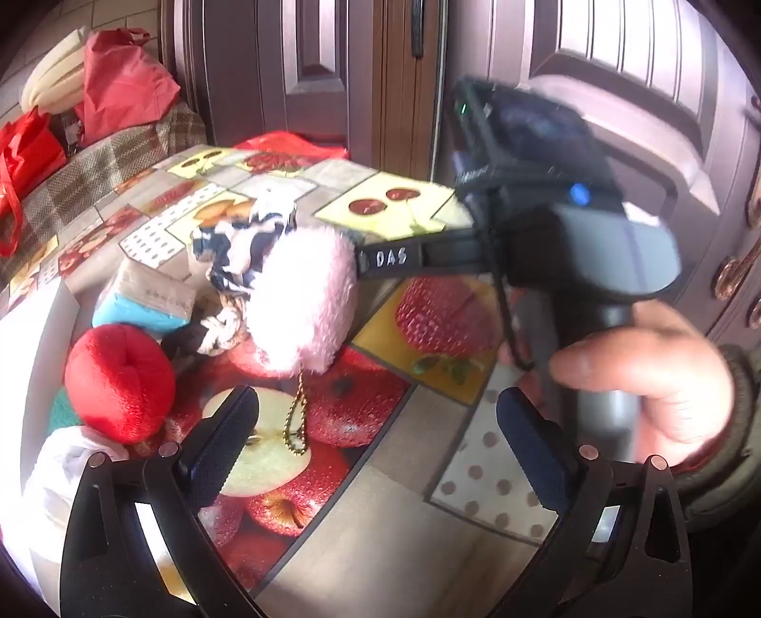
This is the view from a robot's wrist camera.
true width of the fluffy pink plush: 0.057 m
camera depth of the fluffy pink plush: 0.136 m
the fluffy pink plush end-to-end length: 0.081 m
